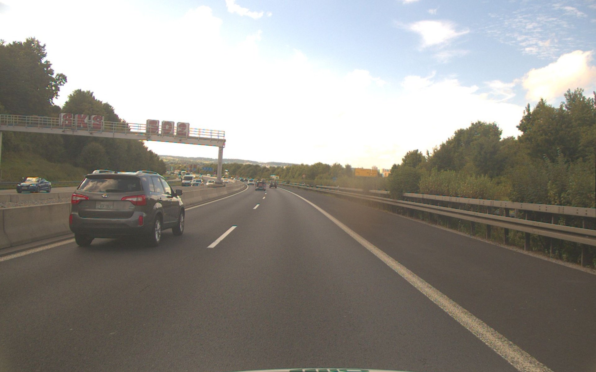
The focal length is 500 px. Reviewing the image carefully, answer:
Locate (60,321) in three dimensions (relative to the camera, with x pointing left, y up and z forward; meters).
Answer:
(2.68, -1.46, 5.55)

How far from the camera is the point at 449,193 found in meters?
21.6

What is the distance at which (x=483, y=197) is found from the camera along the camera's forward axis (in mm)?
20185

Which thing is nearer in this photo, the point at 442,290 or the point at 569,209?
the point at 442,290

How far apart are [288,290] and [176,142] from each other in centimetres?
5850

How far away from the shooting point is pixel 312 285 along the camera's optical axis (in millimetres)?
7617

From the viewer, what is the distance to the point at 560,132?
160 feet

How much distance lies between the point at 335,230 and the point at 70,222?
919 cm

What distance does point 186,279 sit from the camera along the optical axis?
8.03 m

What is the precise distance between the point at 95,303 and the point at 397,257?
6330 millimetres

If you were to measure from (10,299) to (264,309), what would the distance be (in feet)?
11.0

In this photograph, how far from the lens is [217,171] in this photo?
2512 inches

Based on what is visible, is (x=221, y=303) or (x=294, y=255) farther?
(x=294, y=255)

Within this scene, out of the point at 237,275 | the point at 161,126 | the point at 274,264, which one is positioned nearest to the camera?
the point at 237,275

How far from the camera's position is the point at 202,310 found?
6037mm

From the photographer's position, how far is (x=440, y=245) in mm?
12968

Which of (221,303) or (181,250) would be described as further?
(181,250)

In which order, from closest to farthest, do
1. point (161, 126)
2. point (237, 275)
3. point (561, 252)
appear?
point (237, 275), point (561, 252), point (161, 126)

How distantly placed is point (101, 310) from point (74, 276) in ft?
8.15

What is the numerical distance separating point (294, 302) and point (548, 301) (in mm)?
3474

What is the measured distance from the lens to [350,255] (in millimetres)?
10870

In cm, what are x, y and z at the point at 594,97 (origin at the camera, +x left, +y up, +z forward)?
(-3172, 885, 5442)

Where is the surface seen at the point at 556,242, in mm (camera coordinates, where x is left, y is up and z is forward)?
(-6278, -1406, 12407)
